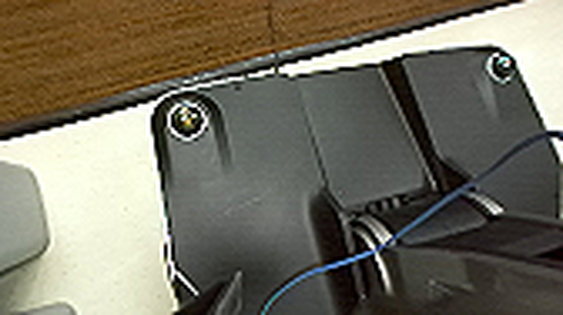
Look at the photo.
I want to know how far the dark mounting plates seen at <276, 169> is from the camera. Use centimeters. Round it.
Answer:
Maybe 44 cm.
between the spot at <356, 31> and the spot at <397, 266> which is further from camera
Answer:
the spot at <356, 31>
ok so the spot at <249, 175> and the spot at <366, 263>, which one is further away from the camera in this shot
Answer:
My answer is the spot at <249, 175>.
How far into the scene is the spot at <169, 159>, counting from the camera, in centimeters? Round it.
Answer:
The camera is 42 cm from the spot at <169, 159>.
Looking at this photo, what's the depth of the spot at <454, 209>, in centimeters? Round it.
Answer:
About 38 cm.
